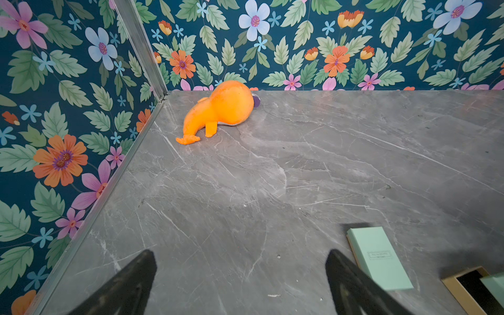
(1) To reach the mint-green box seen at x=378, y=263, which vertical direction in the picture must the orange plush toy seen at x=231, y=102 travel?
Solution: down
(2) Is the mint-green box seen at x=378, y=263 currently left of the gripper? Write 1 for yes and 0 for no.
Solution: 0
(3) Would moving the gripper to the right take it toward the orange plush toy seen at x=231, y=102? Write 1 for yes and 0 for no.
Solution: 0
